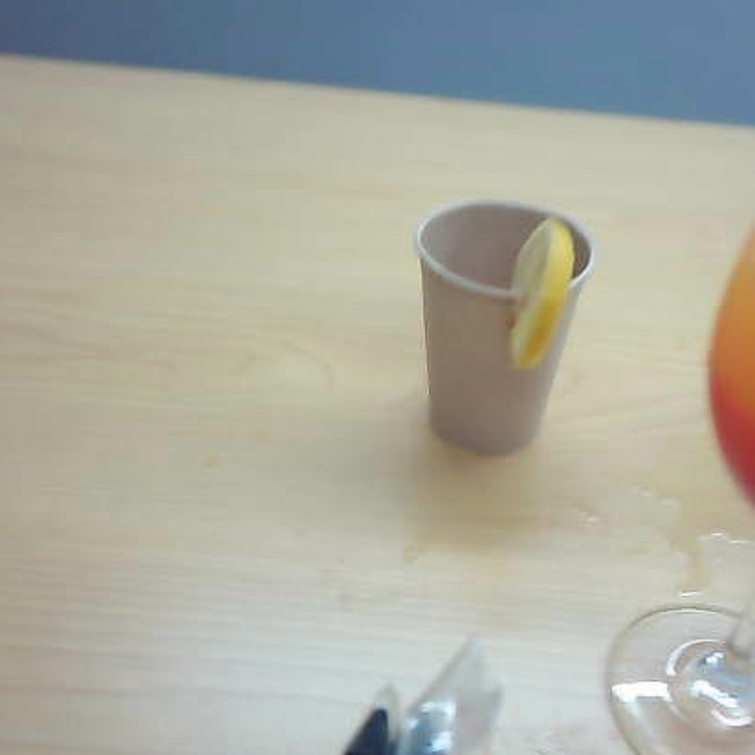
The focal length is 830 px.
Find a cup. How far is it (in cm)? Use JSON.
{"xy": [488, 404], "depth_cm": 34.6}
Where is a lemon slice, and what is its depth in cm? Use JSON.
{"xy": [545, 261], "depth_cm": 28.2}
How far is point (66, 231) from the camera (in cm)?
48.5
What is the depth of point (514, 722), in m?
0.272
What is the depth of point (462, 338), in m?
0.325
